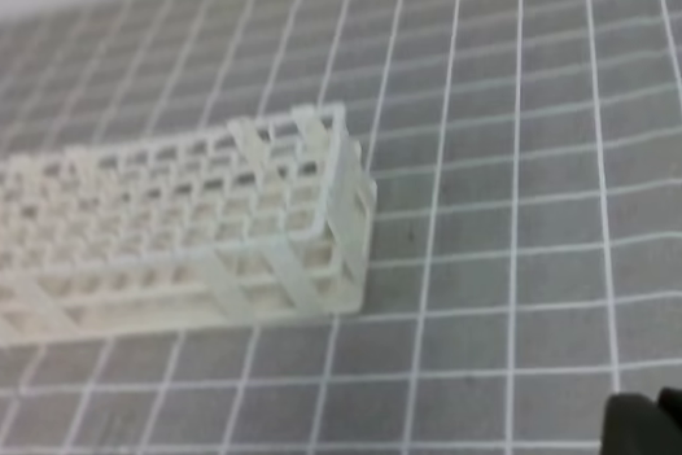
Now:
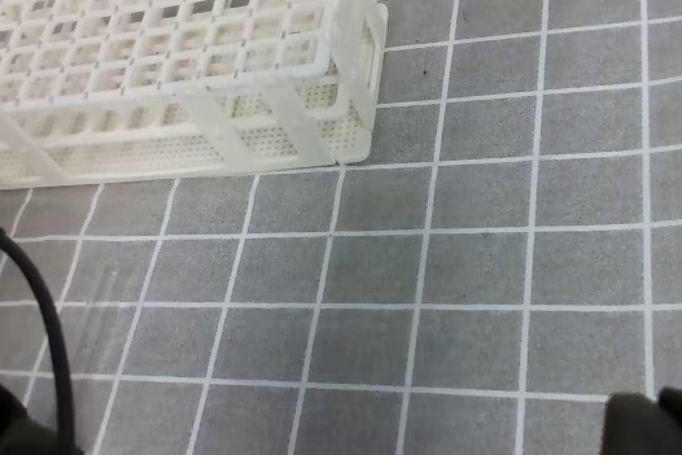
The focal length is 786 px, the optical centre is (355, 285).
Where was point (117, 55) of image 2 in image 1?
[136, 225]
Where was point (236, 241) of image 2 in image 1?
[236, 387]
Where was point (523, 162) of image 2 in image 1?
[500, 313]
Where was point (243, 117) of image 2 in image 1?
[246, 275]
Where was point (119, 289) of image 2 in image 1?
[122, 436]
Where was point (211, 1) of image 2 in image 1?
[222, 180]
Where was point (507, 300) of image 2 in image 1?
[490, 437]
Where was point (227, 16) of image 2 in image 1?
[235, 191]
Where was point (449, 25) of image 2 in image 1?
[431, 197]
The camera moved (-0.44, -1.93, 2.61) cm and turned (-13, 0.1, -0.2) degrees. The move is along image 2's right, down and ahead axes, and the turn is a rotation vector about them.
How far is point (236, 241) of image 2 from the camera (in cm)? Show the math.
Match in image 1: (236, 387)
Lens distortion: small
Without the rotation = (236, 387) rotated by (13, -0.1, 0.2) degrees = (235, 207)
Disparity in y = 207 - 241 = -34 px
Pixels from centre = 207 - 285 = -78 px
Depth = (focal length * move down - pixels from centre * move ahead) / disparity = (786 * (-1.93) - (-78) * 2.61) / (-34) = (-1516.98 - (-203.58)) / (-34) = -1313.4 / (-34) = 38.6 cm
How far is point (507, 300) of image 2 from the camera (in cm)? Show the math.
Match in image 1: (490, 437)
Lens distortion: small
Without the rotation = (490, 437) rotated by (13, -0.1, 0.2) degrees = (486, 257)
Disparity in y = 257 - 300 = -43 px
Pixels from centre = 257 - 285 = -28 px
Depth = (focal length * move down - pixels from centre * move ahead) / disparity = (786 * (-1.93) - (-28) * 2.61) / (-43) = (-1516.98 - (-73.08)) / (-43) = -1443.9 / (-43) = 33.6 cm
